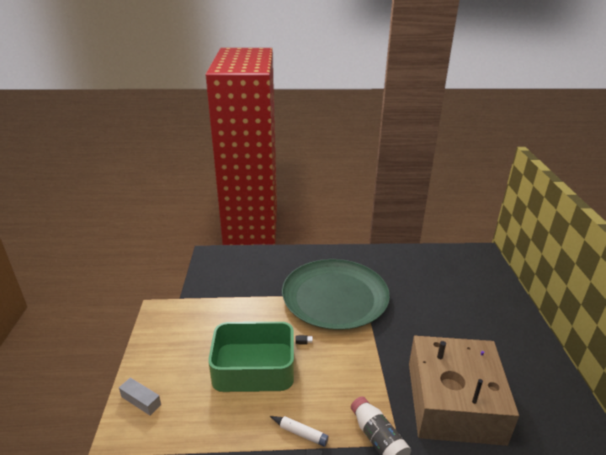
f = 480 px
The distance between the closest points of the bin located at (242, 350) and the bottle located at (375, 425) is 11 centimeters.
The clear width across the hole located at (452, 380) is 4 centimeters.
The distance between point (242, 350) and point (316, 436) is 23 centimeters.
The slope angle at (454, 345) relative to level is 0°.
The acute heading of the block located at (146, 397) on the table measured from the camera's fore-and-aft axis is 58°.
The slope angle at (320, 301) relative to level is 0°.
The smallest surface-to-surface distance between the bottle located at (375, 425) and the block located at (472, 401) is 4 centimeters.
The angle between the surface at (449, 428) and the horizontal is 90°.
